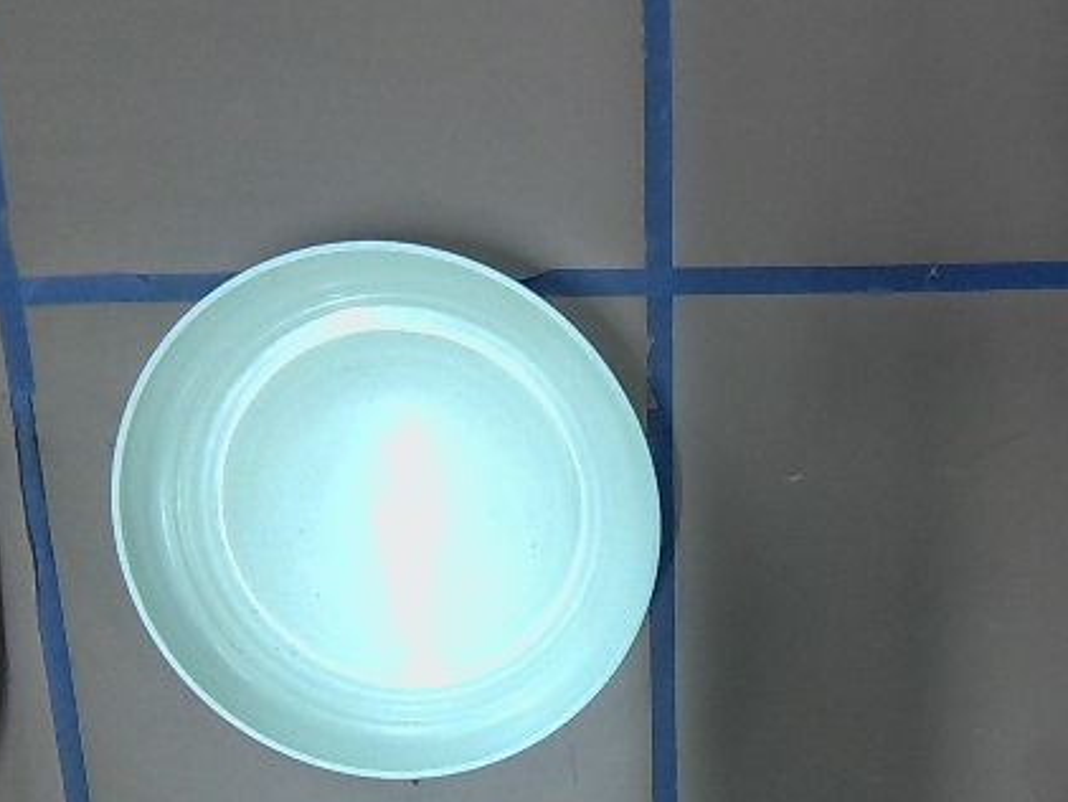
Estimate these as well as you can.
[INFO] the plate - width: 199 mm.
